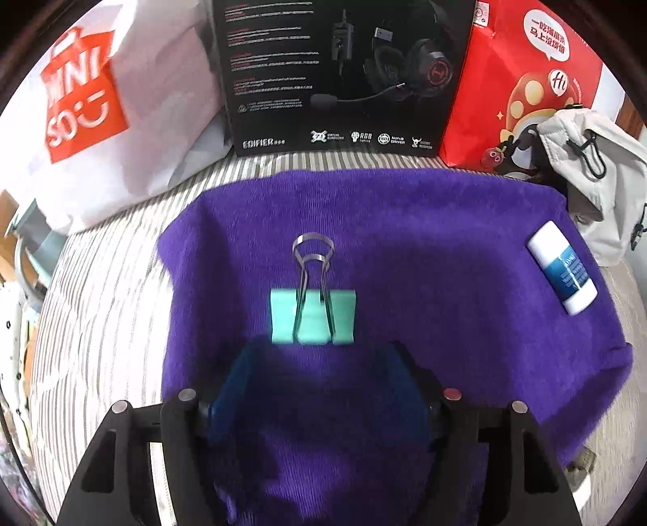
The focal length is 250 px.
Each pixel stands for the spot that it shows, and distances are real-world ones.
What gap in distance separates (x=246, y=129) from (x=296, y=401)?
218 millimetres

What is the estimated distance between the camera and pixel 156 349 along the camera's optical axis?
0.416 feet

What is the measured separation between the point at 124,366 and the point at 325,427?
5.24 inches

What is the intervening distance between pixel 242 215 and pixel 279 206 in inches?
0.93

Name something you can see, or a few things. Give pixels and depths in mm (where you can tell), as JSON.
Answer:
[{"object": "mint green binder clip", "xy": [313, 315], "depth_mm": 119}, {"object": "white shopping bag", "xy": [100, 113]}, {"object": "black headset box", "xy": [343, 72], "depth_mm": 148}, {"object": "red paper bag", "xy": [521, 81]}, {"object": "purple towel", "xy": [424, 251], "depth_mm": 156}]

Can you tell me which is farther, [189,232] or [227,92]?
[227,92]

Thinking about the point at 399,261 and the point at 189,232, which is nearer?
the point at 189,232

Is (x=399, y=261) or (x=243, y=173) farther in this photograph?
(x=243, y=173)

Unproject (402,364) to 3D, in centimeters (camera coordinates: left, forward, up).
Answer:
(-3.4, 9.3, -3.4)

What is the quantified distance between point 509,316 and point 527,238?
0.303ft

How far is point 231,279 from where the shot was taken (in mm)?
133

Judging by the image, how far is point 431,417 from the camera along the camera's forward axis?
63 millimetres

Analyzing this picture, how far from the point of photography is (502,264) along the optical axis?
0.153 m

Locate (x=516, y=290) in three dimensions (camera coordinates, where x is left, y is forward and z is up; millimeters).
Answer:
(-148, 142, -8)

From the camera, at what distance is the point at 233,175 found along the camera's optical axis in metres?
0.202

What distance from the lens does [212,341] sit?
0.105 meters

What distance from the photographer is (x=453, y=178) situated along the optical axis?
0.502 ft

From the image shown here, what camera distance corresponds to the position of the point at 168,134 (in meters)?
0.143
